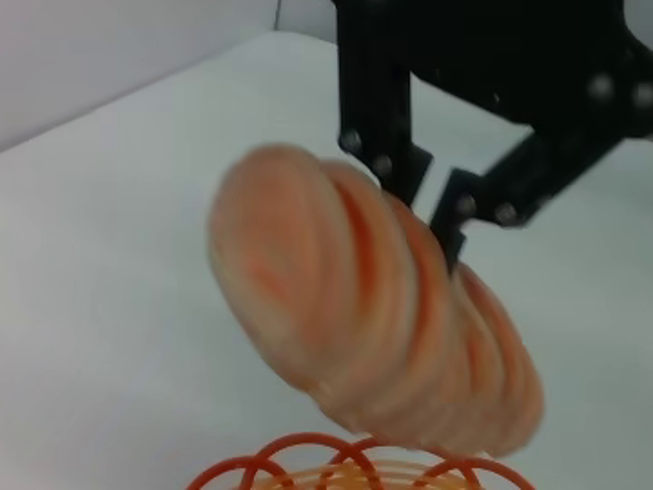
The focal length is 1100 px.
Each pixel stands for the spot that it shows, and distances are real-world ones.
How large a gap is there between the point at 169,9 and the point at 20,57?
0.504ft

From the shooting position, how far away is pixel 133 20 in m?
0.71

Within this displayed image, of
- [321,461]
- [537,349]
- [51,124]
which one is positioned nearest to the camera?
[321,461]

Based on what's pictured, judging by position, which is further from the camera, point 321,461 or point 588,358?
point 588,358

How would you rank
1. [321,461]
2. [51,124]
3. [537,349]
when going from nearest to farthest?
[321,461] → [537,349] → [51,124]

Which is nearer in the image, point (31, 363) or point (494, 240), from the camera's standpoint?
point (31, 363)

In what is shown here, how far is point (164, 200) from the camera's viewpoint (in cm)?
62.2

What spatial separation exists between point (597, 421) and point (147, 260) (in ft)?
0.77

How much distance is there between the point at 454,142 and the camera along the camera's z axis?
77.1 centimetres

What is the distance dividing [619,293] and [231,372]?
244mm

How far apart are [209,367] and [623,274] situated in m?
0.27

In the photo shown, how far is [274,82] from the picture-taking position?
0.81 m

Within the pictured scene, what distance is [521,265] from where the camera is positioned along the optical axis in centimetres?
62.3

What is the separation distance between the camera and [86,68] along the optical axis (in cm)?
68.1

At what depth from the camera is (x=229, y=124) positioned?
0.73 meters

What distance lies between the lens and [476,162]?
74.8cm

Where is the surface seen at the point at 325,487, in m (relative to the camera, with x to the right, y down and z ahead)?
(0.000, 0.082, 0.370)

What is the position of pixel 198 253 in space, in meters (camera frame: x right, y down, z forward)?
(-0.066, 0.004, 0.577)

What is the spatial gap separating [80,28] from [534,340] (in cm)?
31.8

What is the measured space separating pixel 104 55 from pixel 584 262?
1.038 ft

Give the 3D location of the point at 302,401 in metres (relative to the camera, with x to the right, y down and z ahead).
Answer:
(-0.011, 0.068, 0.476)

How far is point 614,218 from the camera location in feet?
2.30

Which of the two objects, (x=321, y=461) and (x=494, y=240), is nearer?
(x=321, y=461)
